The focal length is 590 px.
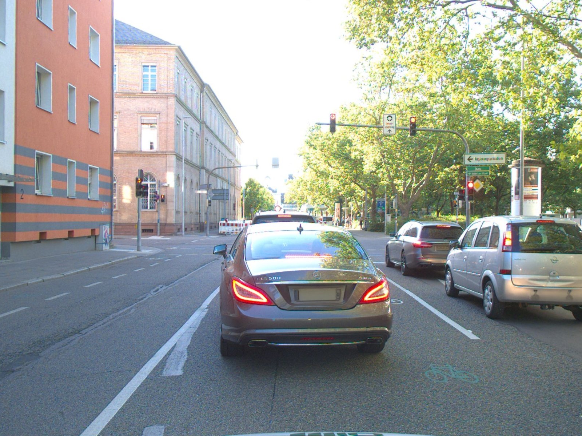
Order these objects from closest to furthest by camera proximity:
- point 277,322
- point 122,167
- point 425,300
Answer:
1. point 277,322
2. point 425,300
3. point 122,167

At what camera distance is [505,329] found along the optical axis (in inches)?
325

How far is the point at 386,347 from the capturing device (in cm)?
637

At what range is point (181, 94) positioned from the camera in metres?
46.9

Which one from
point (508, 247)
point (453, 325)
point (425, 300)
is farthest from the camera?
point (425, 300)

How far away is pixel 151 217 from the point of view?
44437 mm

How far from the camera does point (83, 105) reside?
23.6 meters

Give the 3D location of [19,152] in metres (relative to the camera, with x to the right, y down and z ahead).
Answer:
(-8.30, -1.92, 18.19)

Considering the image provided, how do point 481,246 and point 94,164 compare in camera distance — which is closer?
point 481,246

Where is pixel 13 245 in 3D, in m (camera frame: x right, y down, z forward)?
(-8.49, 0.81, 18.18)

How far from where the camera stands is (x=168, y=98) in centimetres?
4433

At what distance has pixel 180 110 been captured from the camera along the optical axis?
4680 centimetres

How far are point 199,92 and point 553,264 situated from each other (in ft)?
164

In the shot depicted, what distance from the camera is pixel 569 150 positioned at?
57.4ft

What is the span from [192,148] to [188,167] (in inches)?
131

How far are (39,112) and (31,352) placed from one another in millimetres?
14482

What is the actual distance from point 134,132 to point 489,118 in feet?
92.5

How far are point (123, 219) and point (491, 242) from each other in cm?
3809

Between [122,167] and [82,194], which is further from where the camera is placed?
[122,167]

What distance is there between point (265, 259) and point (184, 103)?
4456cm

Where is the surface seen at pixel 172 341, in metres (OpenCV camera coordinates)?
(-1.47, 1.47, 7.34)

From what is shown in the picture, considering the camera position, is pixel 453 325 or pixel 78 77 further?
pixel 78 77

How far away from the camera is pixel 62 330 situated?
8323 millimetres
